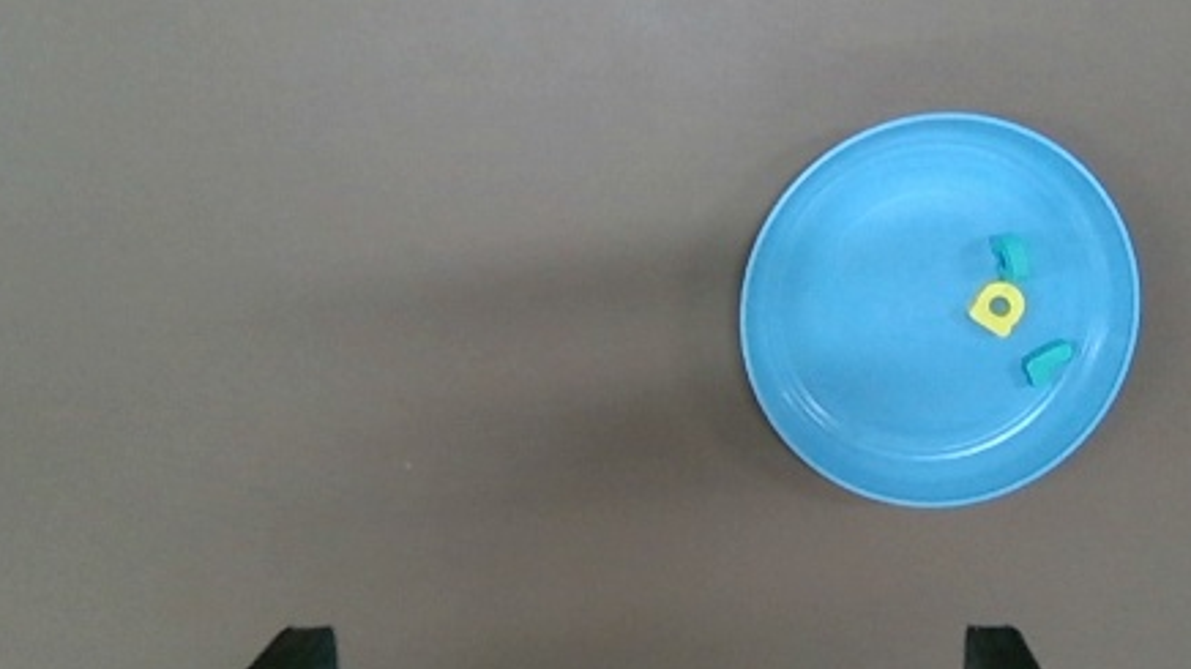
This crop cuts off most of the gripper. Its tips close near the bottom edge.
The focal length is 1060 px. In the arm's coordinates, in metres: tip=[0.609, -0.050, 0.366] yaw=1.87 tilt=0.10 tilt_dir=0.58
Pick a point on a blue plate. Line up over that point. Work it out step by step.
Blue plate: at (897, 400)
Spot straight below the gripper: (679, 236)
Offset right in the image ≈ 0.109 m
Offset up in the image ≈ -0.086 m
Image right, in the arm's axes = (cos(yaw), sin(yaw)) = (cos(1.87), sin(1.87)) = (-0.295, 0.956)
Image up, in the arm's axes = (-sin(yaw), cos(yaw)) = (-0.956, -0.295)
Move = offset right × image right + offset up × image up = 0.109 × (-0.295, 0.956) + (-0.086) × (-0.956, -0.295) = (0.050, 0.130) m
Target = tip + move = (0.609, -0.050) + (0.050, 0.130) = (0.659, 0.080) m
Distance to move = √(0.050² + 0.130²) = 0.139 m
Lined up before moving (within 0.02 m)? 0.139 ≥ 0.02, so no
